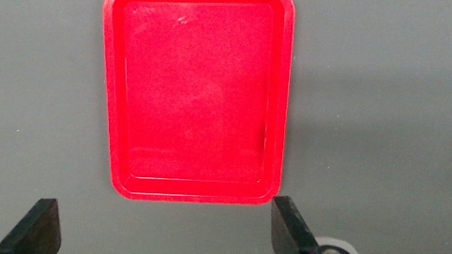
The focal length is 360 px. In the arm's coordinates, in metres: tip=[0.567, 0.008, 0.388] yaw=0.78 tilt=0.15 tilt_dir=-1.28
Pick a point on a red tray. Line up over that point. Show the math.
Red tray: at (198, 55)
Spot straight below the gripper: (200, 68)
Offset right in the image ≈ -0.003 m
Offset up in the image ≈ 0.020 m
Image right, in the arm's axes = (cos(yaw), sin(yaw)) = (cos(0.78), sin(0.78)) = (0.711, 0.703)
Image up, in the arm's axes = (-sin(yaw), cos(yaw)) = (-0.703, 0.711)
Move = offset right * image right + offset up * image up = -0.003 * (0.711, 0.703) + 0.020 * (-0.703, 0.711) = (-0.016, 0.012) m
Goal = tip + move = (0.567, 0.008) + (-0.016, 0.012) = (0.551, 0.020) m
Distance to move = sqrt((-0.016)^2 + 0.012^2) = 0.02000 m
Lined up before moving (within 0.02 m)? 0.02000 >= 0.02, so no
